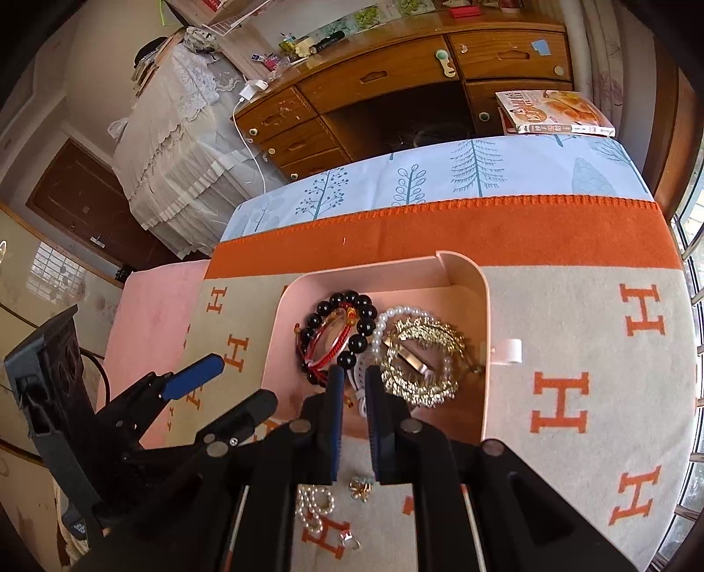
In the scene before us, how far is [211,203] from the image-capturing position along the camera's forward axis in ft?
4.141

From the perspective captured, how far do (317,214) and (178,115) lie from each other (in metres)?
1.145

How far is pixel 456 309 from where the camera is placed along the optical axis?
0.205 meters

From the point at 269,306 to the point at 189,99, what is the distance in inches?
46.09

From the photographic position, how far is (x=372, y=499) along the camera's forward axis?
0.175m

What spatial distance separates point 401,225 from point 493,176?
11.7 centimetres

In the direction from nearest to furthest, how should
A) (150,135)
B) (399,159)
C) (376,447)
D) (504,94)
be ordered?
(376,447) < (399,159) < (504,94) < (150,135)

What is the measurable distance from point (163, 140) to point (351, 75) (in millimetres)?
1042

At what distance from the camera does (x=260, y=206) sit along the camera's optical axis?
441 mm

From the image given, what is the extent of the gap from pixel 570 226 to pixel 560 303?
0.077 meters

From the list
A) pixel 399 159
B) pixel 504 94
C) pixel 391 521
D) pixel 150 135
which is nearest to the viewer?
pixel 391 521

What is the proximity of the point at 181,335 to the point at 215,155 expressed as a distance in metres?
0.770

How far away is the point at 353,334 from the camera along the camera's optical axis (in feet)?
0.684

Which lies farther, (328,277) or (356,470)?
(328,277)

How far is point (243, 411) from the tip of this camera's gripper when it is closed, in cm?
6.7

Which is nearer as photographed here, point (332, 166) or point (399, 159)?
point (399, 159)

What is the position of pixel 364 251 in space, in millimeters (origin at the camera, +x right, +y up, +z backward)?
(12, 55, -278)

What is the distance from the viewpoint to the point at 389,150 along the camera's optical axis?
1.035m

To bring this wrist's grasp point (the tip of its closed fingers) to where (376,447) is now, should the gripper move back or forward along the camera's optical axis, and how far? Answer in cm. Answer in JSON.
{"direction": "back", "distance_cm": 5.7}

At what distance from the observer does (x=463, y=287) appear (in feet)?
0.681

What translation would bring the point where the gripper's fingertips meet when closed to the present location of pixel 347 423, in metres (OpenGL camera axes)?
(-0.006, -0.065, -0.083)

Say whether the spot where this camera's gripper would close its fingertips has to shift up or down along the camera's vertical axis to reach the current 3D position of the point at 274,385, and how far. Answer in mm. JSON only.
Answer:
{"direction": "down", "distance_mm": 37}

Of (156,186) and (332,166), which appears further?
(156,186)

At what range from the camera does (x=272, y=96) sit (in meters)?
0.698

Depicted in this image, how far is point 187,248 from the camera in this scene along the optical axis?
1.882m

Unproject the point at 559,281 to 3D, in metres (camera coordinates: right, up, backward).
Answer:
(0.166, 0.018, -0.169)

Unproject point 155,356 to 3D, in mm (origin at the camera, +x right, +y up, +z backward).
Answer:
(-685, -185, -739)
